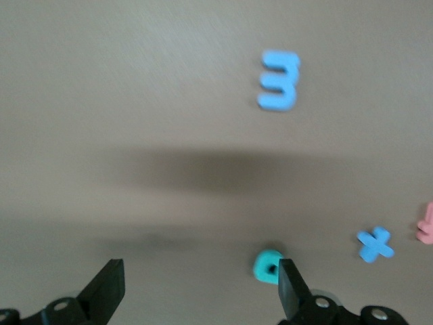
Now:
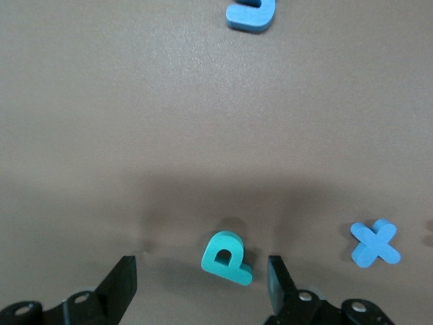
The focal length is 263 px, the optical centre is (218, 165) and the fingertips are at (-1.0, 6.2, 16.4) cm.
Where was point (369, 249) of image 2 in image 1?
[372, 249]
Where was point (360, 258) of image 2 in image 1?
[366, 256]
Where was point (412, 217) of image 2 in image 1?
[399, 222]
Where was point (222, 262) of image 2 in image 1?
[270, 273]
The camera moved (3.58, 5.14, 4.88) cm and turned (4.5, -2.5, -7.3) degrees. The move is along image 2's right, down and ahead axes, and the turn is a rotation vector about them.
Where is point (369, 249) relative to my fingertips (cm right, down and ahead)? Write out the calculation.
In image 1: (372, 249)
Lens distortion: small
Corrected for the turn = (372, 249) rotated by (-4.5, 2.5, 7.3) degrees = (379, 296)
Parallax in y = 296 - 249 = 47 px
Pixels from centre = 296 - 165 = 131 px
Depth = (focal length × move down - pixels from centre × move ahead) / parallax = (263 × 5.14 - 131 × 4.88) / 47 = (1351.82 - 639.28) / 47 = 712.54 / 47 = 15.2 cm
Right of the camera ≈ 8.9 cm
Down from the camera ≈ 4.9 cm
From the fingertips = (right, down, depth) - fingertips = (8.9, 4.9, 15.2) - (-1.0, 6.2, 16.4) = (9.9, -1.3, -1.2) cm
Is that point where the fingertips would close? no
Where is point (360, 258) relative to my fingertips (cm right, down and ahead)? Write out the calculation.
In image 1: (366, 256)
Lens distortion: small
Corrected for the turn = (366, 256) rotated by (-4.5, 2.5, 7.3) degrees = (372, 303)
Parallax in y = 303 - 258 = 45 px
Pixels from centre = 303 - 165 = 138 px
Depth = (focal length × move down - pixels from centre × move ahead) / parallax = (263 × 5.14 - 138 × 4.88) / 45 = (1351.82 - 673.44) / 45 = 678.38 / 45 = 15.1 cm
Right of the camera = (x - centre x) × depth / focal length = (360 - 218) × 15.1 / 263 = 8.2 cm
Down from the camera = (y - centre y) × depth / focal length = (258 - 165) × 15.1 / 263 = 5.3 cm
From the fingertips = (right, down, depth) - fingertips = (8.2, 5.3, 15.1) - (-1.0, 6.2, 16.4) = (9.2, -0.9, -1.3) cm
Is that point where the fingertips would close? no
